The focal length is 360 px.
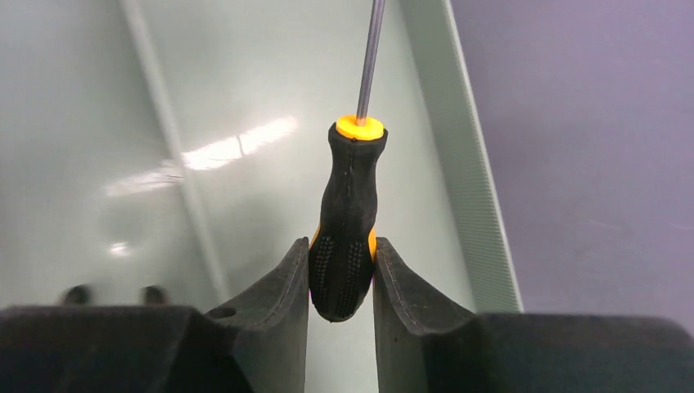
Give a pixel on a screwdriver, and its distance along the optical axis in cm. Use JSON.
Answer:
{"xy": [347, 212], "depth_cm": 11.5}

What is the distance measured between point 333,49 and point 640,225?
0.998 ft

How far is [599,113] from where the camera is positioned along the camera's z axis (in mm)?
305

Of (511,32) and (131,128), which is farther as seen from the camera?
(511,32)

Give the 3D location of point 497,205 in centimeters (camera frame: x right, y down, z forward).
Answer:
(9.2, 0.3, 21.8)

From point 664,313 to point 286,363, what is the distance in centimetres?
39.6

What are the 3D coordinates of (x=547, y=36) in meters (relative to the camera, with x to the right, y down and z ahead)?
(0.181, -0.149, 0.319)

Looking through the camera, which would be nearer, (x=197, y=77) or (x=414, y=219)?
(x=197, y=77)

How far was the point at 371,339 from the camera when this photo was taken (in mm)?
226

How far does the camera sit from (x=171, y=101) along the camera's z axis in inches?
7.18

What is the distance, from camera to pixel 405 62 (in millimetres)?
241

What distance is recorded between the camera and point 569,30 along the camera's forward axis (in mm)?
304

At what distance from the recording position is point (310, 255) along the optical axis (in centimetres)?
12.5

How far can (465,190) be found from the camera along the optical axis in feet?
0.772

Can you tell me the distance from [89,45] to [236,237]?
0.509 feet

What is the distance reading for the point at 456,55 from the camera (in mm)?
211

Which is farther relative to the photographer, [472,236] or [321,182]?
[472,236]

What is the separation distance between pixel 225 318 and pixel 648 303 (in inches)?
15.98
